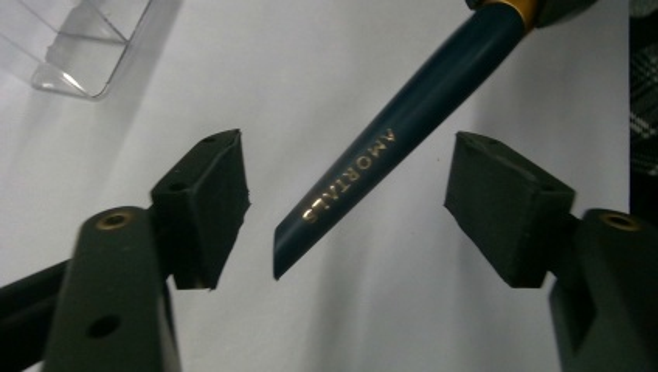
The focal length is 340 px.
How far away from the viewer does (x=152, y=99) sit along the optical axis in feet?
0.671

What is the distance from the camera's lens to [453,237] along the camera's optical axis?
159 millimetres

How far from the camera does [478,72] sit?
9.4 centimetres

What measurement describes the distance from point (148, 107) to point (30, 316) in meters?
0.166

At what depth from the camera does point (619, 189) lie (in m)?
0.157

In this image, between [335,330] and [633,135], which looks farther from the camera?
[633,135]

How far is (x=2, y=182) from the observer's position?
0.653 feet

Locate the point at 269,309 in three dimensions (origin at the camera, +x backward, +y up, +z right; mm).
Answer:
(-158, -58, -28)

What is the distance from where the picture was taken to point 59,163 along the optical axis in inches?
7.81

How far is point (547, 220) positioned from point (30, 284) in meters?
0.109

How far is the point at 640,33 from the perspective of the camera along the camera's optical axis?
0.755 feet

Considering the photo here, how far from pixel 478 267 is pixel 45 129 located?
261mm

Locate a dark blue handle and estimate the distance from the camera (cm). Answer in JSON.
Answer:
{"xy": [388, 163], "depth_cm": 9.4}

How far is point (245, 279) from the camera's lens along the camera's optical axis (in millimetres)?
164

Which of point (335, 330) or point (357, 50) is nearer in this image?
point (335, 330)

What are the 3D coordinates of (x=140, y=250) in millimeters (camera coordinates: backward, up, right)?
(-66, -13, -37)

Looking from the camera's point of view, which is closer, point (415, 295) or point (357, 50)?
point (415, 295)

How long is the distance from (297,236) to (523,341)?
115mm
